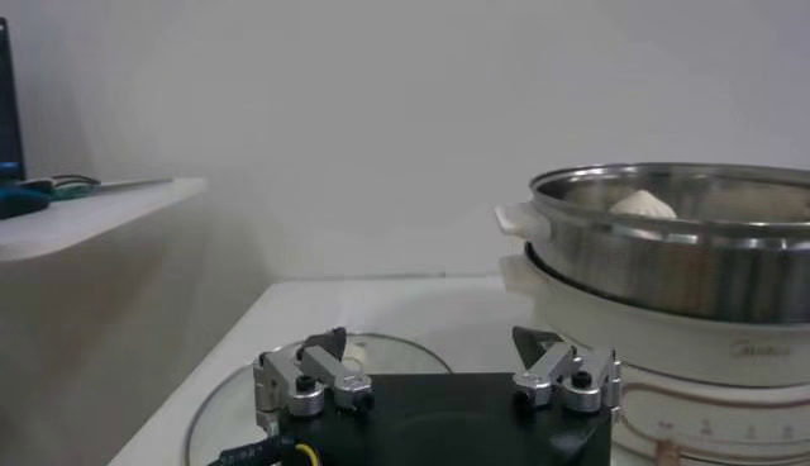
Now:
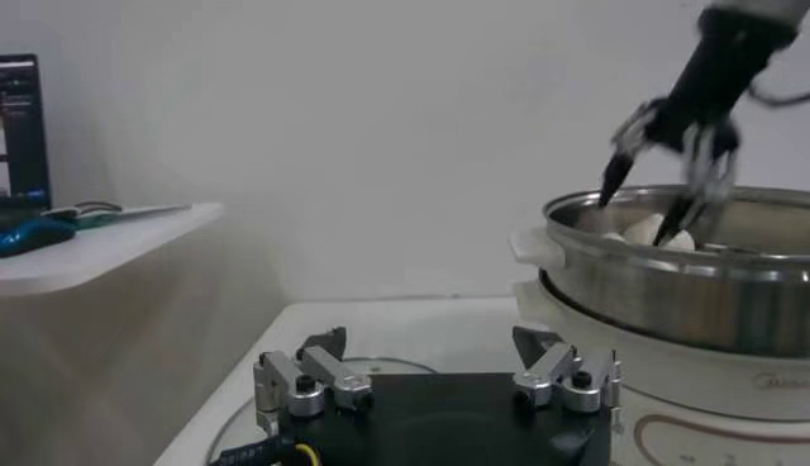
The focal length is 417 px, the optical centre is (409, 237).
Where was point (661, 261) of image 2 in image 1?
[645, 230]
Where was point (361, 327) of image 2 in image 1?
[347, 304]
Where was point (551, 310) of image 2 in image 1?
[536, 282]
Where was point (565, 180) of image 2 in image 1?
[552, 158]
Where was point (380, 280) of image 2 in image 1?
[366, 258]
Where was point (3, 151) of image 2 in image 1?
out of view
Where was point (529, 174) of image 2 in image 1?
[517, 152]
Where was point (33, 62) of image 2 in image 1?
[3, 27]
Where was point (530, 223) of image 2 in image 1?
[517, 200]
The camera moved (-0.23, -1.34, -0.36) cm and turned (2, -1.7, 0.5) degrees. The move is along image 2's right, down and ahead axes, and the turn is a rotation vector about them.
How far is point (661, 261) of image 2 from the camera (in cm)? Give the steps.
In image 1: (645, 230)
Lens distortion: small
With the camera's turn undone = (645, 230) rotated by (-2, 1.7, -0.5) degrees = (662, 242)
Disparity in y = 242 - 261 = -19 px
Pixels from centre = 242 - 237 = 5 px
Depth = (focal length · move down - pixels from centre · move ahead) / disparity = (417 · (-1.34) - 5 · (-0.36)) / (-19) = (-558.78 - (-1.8)) / (-19) = -556.98 / (-19) = 29.3 cm
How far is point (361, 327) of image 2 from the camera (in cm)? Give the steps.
In image 1: (347, 304)
Lens distortion: small
With the camera's turn undone = (347, 304) rotated by (-2, 1.7, -0.5) degrees = (360, 319)
Disparity in y = 319 - 327 = -8 px, too small to triangulate
Estimated depth ≈ 68.3 cm
